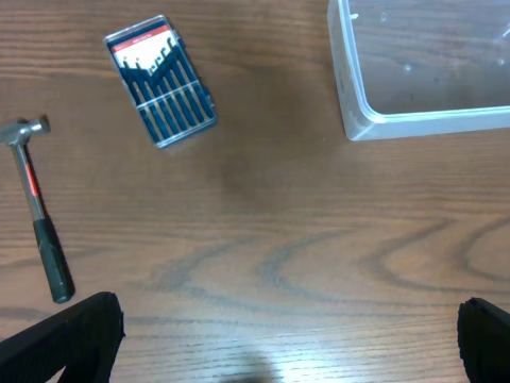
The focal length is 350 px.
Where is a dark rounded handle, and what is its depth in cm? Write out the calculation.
Pixel: (58, 276)
Opposite edges: (43, 219), (65, 301)
Size in pixels = √((65 − 43)² + (301 − 219)²) = 85 px
Actual size ≈ 8.2 cm
Distance = focal length × actual size ÷ size in pixels = 350 × 8.2 ÷ 85 = 33.8 cm
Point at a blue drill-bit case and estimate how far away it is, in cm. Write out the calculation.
Pixel: (169, 94)
Opposite edges: (130, 95), (191, 64)
Size in pixels = √((191 − 130)² + (95 − 64)²) = 68 px
Actual size ≈ 7.1 cm
Distance = focal length × actual size ÷ size in pixels = 350 × 7.1 ÷ 68 = 36.5 cm
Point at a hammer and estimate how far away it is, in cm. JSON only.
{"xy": [14, 133], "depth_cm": 34.1}
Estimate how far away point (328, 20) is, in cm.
37.8
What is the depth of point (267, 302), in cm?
34.4
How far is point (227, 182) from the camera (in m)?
0.359
